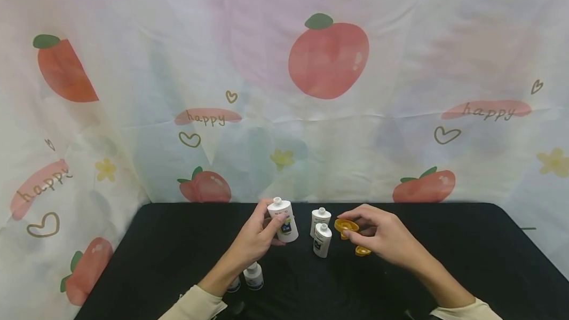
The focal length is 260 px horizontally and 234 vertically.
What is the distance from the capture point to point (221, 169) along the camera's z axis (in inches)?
27.16

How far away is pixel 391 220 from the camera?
44.0cm

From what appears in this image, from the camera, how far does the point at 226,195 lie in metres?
0.747

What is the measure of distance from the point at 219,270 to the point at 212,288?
3.1 cm

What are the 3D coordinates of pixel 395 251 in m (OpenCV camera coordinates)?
(0.171, 0.158, 0.413)

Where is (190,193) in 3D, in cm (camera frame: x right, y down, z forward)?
(-27.5, 10.8, 72.5)

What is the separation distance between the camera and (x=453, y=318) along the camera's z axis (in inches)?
14.47

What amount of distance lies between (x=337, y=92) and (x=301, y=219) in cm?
36.8

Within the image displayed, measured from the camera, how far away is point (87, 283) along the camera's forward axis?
521 millimetres

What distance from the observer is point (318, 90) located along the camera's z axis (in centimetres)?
53.2

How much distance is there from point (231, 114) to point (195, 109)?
84 mm

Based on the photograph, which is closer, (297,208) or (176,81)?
(176,81)

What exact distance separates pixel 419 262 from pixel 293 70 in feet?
1.368

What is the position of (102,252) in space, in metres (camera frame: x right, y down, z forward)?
(-0.434, 0.244, 0.571)

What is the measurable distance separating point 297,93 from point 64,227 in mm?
548

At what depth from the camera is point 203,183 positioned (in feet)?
2.342

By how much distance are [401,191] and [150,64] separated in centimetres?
69.4

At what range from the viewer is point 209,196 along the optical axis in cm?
74.2

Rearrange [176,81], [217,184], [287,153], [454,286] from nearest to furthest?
[454,286] → [176,81] → [287,153] → [217,184]

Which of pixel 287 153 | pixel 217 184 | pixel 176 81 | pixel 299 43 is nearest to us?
pixel 299 43

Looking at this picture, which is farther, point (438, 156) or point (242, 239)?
point (438, 156)

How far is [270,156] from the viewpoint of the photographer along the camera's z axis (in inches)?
25.37

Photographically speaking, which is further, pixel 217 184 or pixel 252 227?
pixel 217 184
